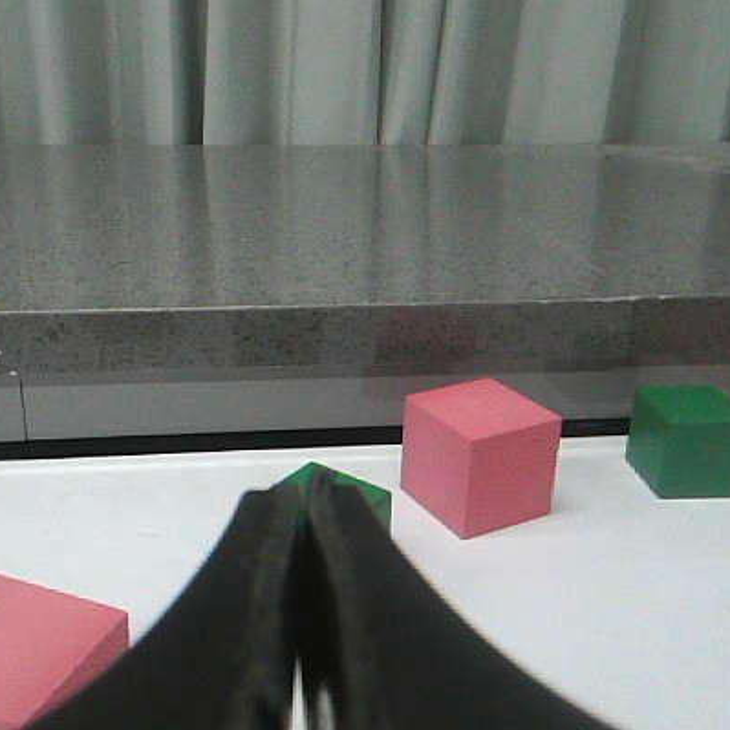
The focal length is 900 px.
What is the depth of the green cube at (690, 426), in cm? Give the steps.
Actual span ≈ 6.5 cm
Endpoints: (690, 386), (690, 496)
Span in the image = 496 − 386 = 110 px
Distance from the camera = focal length × actual span / span in the image = 900 × 6.5 / 110 = 53.2 cm
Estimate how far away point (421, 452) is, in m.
0.490
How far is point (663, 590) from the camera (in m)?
0.436
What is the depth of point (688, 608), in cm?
42.4
